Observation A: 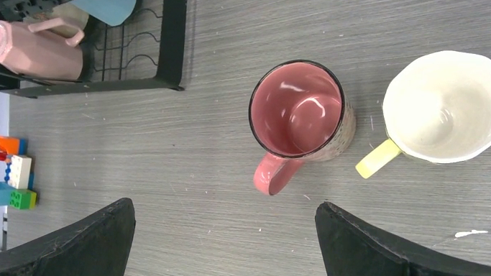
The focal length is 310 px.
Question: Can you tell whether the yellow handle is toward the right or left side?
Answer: right

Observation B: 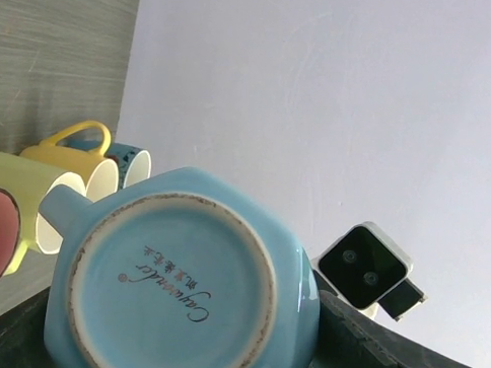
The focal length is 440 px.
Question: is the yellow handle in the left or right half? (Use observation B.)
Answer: left

